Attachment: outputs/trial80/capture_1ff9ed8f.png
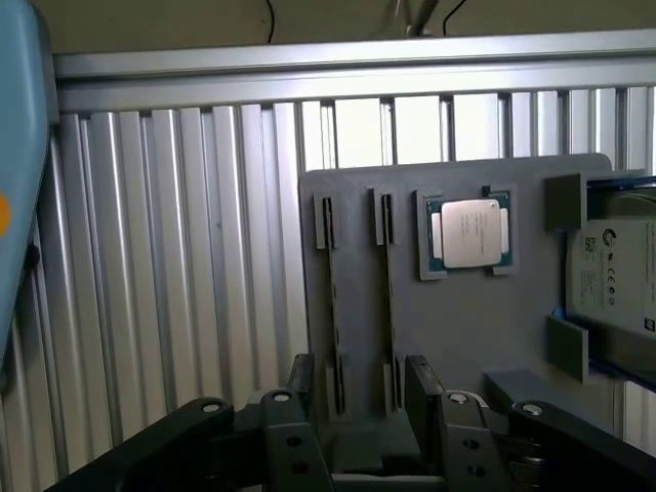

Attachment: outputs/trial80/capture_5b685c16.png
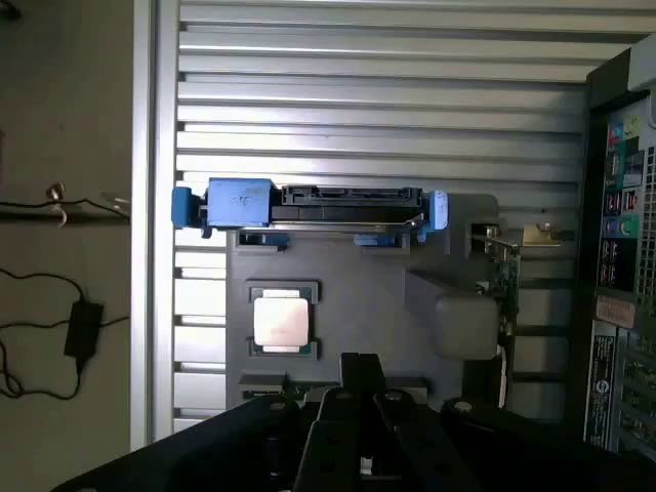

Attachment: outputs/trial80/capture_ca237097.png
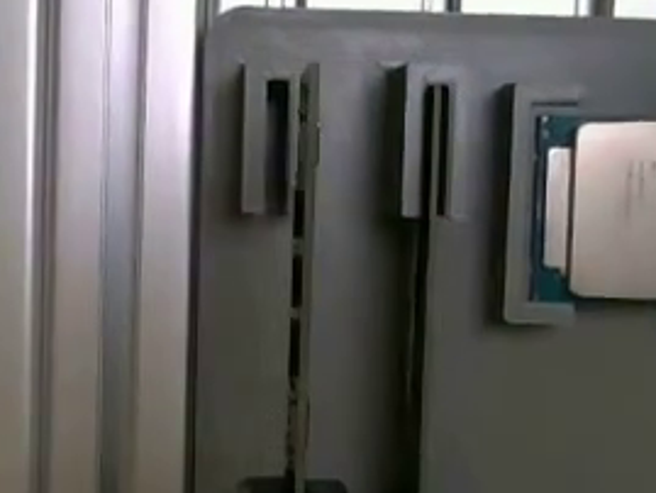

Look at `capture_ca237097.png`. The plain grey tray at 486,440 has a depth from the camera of 24.9 centimetres.
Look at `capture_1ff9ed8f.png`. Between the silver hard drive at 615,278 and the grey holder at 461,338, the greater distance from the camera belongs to the grey holder.
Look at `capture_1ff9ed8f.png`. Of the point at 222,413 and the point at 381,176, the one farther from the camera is the point at 381,176.
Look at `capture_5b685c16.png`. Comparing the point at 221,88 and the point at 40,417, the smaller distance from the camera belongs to the point at 221,88.
